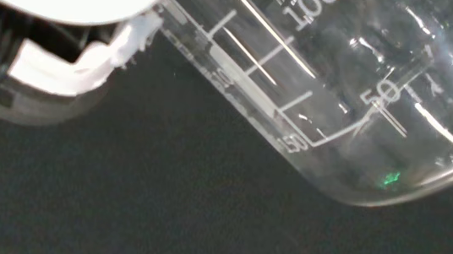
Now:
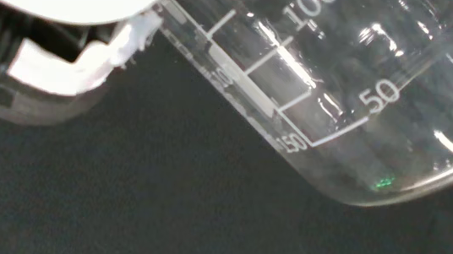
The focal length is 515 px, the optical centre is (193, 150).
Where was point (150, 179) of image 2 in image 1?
[148, 199]
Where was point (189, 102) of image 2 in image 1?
[190, 116]
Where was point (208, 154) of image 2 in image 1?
[211, 171]
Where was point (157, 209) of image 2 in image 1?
[156, 232]
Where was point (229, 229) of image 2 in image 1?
out of view
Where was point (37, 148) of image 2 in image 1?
[26, 167]
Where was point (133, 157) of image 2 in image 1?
[129, 175]
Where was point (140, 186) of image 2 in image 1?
[137, 206]
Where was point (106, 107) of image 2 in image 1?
[99, 123]
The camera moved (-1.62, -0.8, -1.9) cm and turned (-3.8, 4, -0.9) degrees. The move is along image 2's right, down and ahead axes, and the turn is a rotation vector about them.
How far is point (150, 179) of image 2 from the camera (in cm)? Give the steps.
Match in image 1: (148, 199)
Lens distortion: small
Without the rotation = (148, 199) rotated by (3.8, -4, 0.9) degrees = (111, 164)
Parallax in x = 111 - 150 = -39 px
Pixels from centre = 111 - 193 = -82 px
Depth = (focal length × move right - pixels from centre × move ahead) / parallax = (515 × (-1.62) - (-82) × (-1.9)) / (-39) = (-834.3 - 155.8) / (-39) = -990.1 / (-39) = 25.4 cm
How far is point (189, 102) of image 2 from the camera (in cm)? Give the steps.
Match in image 1: (190, 116)
Lens distortion: small
Without the rotation = (190, 116) rotated by (3.8, -4, 0.9) degrees = (155, 81)
Parallax in x = 155 - 189 = -34 px
Pixels from centre = 155 - 193 = -38 px
Depth = (focal length × move right - pixels from centre × move ahead) / parallax = (515 × (-1.62) - (-38) × (-1.9)) / (-34) = (-834.3 - 72.2) / (-34) = -906.5 / (-34) = 26.7 cm
